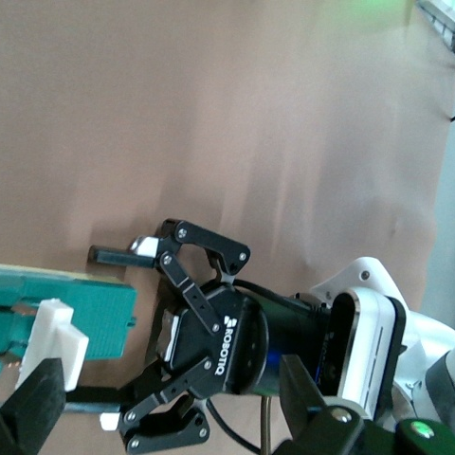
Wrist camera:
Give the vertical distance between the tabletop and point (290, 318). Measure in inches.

3.0

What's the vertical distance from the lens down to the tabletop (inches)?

8.6

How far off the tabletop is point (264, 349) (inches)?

2.9

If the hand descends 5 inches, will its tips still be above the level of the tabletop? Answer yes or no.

no

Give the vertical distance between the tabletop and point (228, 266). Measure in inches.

1.7

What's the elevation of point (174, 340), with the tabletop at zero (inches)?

1.3

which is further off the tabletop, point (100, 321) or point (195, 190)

point (100, 321)

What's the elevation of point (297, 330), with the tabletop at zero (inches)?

3.2

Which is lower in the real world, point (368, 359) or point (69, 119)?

point (69, 119)

